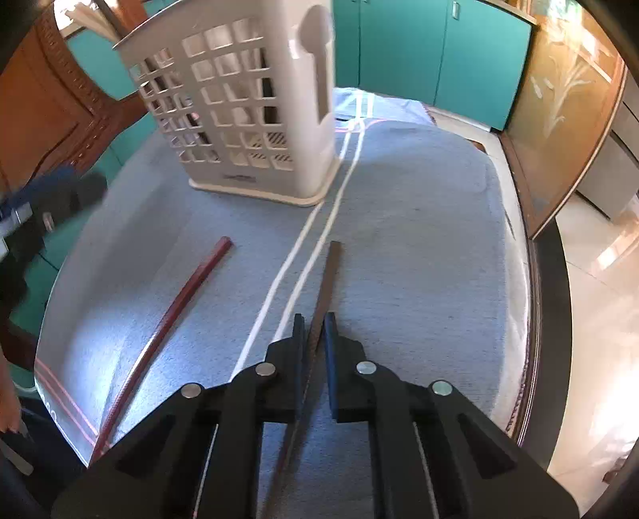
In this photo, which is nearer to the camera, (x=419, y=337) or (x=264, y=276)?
(x=419, y=337)

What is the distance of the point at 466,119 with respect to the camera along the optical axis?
103.0 centimetres

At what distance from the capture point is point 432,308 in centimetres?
12.4

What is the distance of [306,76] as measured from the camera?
0.100 m

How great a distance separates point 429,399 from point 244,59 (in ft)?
0.535

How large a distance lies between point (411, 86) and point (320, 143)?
1321 millimetres

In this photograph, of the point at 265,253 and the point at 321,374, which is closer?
the point at 321,374

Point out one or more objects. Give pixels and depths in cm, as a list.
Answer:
- red chopstick (175,311): 13.7 cm
- dark chopstick (328,279): 14.2 cm

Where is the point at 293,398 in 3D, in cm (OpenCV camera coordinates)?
(-0.7, 4.3, 6.8)

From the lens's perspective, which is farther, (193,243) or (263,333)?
(193,243)

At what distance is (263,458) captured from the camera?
9.3 centimetres

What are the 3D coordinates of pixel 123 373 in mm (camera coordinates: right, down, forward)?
(-131, 78, 117)

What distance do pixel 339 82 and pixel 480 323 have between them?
148.4 cm

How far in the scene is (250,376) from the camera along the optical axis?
7.3 cm

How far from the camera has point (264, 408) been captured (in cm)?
6.4

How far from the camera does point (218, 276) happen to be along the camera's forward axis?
15.0 centimetres

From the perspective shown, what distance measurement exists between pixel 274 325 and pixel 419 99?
143.8 cm

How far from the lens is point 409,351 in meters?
0.115
